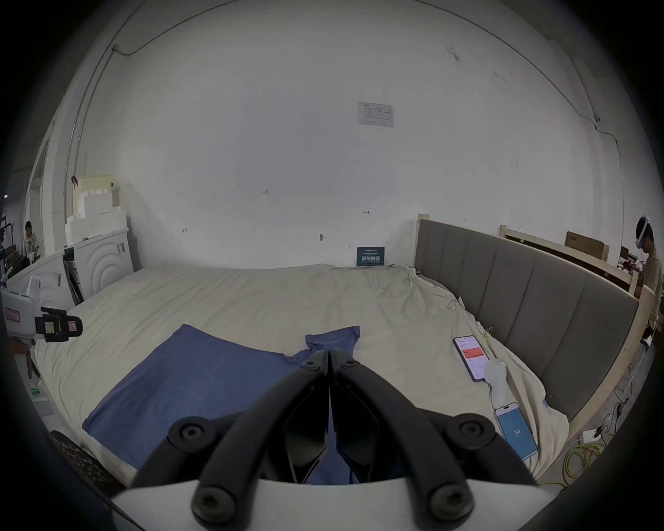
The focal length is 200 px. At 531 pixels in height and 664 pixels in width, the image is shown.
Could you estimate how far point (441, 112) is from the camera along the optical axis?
0.932m

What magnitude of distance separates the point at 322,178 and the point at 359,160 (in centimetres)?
24.3

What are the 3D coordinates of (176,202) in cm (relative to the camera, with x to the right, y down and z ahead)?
(-111.0, -45.2, 106.5)

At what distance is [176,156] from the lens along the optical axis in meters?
0.960

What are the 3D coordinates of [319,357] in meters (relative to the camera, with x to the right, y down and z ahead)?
(-0.007, 0.048, 0.096)

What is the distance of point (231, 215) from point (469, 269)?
1295 mm

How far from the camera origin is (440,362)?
41.8cm

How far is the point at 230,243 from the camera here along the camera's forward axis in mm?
1171

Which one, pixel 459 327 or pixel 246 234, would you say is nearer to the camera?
pixel 459 327

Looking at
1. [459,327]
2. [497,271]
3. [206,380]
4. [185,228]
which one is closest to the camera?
[206,380]

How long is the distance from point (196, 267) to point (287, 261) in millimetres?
702

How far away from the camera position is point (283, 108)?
925 millimetres

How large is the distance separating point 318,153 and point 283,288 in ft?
2.596

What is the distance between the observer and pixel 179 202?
3.501ft

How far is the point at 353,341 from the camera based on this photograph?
1.686 feet

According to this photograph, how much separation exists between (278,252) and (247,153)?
0.663 metres

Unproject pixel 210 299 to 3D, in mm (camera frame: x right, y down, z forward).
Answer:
(-522, 141, 731)

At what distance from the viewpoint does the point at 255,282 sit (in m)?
0.927

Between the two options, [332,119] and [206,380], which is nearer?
[206,380]

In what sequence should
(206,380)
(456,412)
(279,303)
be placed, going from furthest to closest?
(279,303), (206,380), (456,412)

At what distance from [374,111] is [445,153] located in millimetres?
545

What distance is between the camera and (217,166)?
3.335ft

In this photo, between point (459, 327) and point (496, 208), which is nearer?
point (459, 327)
